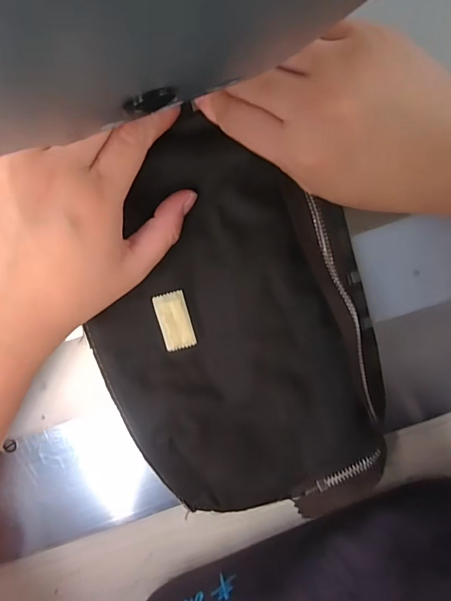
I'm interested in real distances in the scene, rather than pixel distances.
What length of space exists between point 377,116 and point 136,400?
195 millimetres

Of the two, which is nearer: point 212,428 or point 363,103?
point 363,103

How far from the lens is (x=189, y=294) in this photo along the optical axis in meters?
0.24

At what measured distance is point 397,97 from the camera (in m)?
0.17

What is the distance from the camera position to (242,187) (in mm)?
232

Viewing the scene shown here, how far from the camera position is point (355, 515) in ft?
0.84

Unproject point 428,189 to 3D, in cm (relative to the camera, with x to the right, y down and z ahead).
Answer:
(9.2, -5.0, 18.8)

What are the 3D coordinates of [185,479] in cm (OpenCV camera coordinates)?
(-2.5, 11.1, 26.1)

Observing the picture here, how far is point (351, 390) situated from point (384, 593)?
102 mm

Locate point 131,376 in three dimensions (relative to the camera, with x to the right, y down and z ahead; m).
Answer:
(-0.056, 0.045, 0.246)

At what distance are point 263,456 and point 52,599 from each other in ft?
0.61

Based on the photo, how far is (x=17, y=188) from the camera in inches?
7.07

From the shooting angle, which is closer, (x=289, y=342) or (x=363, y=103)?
(x=363, y=103)

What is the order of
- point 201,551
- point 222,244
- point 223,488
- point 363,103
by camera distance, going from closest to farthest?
point 363,103 < point 222,244 < point 223,488 < point 201,551

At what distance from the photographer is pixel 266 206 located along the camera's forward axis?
0.760ft

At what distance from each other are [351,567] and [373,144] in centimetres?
22.0

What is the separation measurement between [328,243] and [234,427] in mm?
123

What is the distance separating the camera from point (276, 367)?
251mm

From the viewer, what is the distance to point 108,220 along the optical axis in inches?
7.50

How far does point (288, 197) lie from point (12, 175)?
140 mm

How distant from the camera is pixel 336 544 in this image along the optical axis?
245 millimetres

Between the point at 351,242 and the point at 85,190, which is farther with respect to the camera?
the point at 351,242

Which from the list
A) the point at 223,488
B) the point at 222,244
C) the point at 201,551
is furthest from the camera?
the point at 201,551
